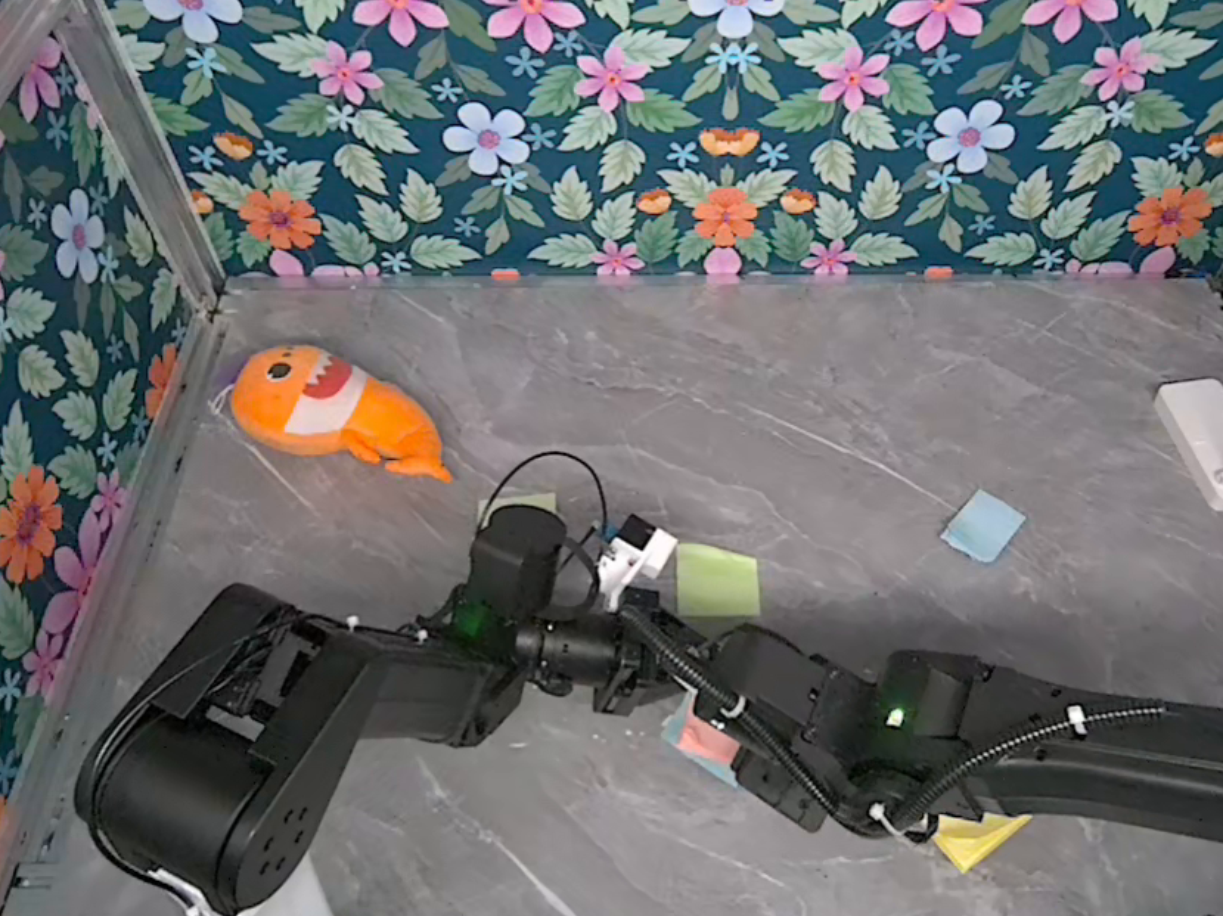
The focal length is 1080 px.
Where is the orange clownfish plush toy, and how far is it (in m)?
(309, 400), 1.017 m
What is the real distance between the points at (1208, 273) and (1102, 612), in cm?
49.9
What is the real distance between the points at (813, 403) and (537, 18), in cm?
46.9
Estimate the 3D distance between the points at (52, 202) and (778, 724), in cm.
81.3
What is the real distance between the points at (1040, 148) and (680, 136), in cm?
37.7
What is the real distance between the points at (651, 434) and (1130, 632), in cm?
48.1
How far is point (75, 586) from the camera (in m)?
1.025
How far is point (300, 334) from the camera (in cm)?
119.1
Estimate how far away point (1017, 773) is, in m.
0.524
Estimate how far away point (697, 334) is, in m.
1.184
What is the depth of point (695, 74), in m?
1.067
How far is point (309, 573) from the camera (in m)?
0.994
